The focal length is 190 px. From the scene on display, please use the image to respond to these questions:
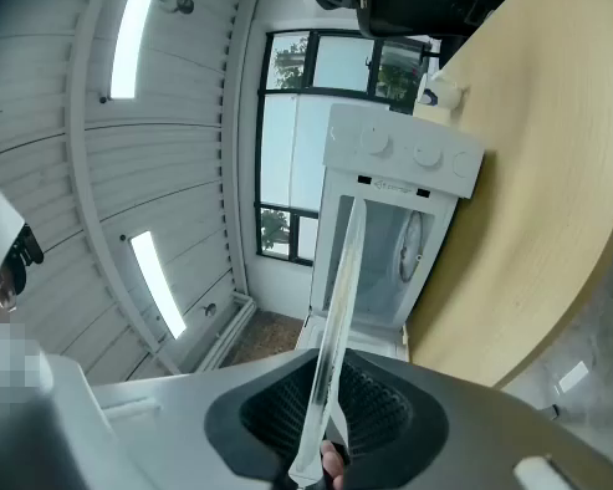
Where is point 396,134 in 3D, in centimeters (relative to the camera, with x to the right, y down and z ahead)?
(12.0, -15.8, 22.8)

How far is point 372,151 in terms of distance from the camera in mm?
245

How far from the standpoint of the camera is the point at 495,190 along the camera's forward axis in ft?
0.570

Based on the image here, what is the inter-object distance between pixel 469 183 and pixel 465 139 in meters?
0.065

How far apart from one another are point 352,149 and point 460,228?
0.224 metres

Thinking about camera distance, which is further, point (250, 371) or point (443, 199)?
point (443, 199)

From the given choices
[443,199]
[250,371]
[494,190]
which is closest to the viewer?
[250,371]

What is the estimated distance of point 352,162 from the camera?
10.43 inches

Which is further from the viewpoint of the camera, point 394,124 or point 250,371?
point 394,124

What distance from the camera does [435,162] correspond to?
22.0cm

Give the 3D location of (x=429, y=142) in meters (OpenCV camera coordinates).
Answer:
(0.167, -0.150, 0.216)

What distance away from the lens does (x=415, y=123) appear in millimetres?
214

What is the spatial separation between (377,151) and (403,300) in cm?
30.6

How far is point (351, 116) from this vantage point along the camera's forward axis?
9.33 inches

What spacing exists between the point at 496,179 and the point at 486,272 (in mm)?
130

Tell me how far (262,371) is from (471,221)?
33.0cm

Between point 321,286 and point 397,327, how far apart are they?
0.699ft

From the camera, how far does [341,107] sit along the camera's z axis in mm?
236

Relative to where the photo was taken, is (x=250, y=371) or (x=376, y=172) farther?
(x=376, y=172)

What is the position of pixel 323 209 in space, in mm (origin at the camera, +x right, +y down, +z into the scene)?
(31, -66, 344)

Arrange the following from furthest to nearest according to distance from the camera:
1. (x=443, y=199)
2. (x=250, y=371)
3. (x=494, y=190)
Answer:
(x=443, y=199) → (x=494, y=190) → (x=250, y=371)

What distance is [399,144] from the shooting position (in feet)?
0.759

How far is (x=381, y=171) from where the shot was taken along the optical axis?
0.256 meters
